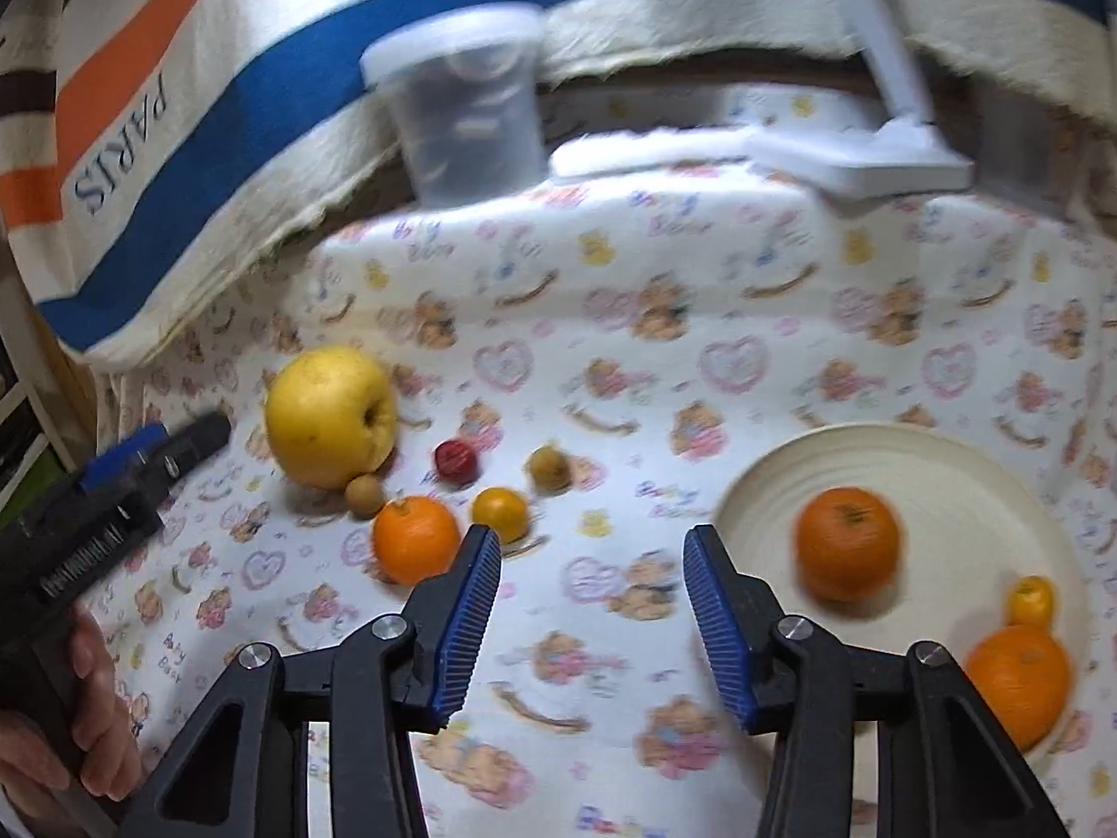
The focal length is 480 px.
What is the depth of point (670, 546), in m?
0.219
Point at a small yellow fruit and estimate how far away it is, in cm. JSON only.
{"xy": [499, 507], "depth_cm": 22.4}
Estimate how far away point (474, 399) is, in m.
0.291
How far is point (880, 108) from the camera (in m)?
0.237
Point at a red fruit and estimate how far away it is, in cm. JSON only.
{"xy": [456, 462], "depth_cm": 26.2}
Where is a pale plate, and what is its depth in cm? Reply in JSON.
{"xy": [977, 532], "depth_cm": 17.6}
